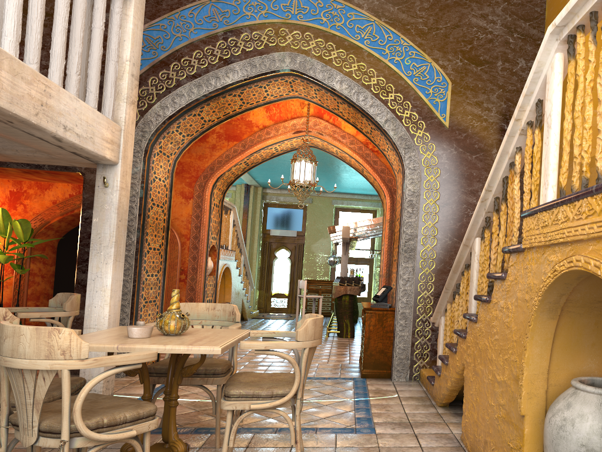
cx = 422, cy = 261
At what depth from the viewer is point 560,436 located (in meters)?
2.77

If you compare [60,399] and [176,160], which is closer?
[60,399]

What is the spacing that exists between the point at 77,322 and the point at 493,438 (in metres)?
6.00

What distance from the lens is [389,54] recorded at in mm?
7397

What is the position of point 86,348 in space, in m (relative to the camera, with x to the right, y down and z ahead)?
(-1.73, 0.45, 2.60)

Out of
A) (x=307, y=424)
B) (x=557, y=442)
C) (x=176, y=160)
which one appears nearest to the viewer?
(x=557, y=442)

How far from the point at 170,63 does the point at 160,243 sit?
261 cm

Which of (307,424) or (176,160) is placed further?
(176,160)

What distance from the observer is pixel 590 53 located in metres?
2.73

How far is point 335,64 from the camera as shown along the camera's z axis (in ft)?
23.9

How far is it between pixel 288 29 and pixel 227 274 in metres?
6.84

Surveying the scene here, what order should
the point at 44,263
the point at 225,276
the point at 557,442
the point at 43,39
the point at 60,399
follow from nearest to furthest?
the point at 557,442 → the point at 60,399 → the point at 43,39 → the point at 44,263 → the point at 225,276

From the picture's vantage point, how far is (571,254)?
8.62 feet

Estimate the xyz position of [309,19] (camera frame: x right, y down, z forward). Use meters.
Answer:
(-1.68, -3.50, 7.24)

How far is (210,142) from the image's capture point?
1008 cm

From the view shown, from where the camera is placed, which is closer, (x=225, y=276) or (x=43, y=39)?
(x=43, y=39)

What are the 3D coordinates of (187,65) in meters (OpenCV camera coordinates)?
(-3.32, -2.75, 7.00)

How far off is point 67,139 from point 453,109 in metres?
5.01

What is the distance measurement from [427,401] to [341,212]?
13.0 m

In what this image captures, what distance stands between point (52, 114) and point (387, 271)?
7154 mm

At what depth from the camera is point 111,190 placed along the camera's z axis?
4846 mm

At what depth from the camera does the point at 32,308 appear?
5.34 m

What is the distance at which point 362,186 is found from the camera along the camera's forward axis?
1654 cm
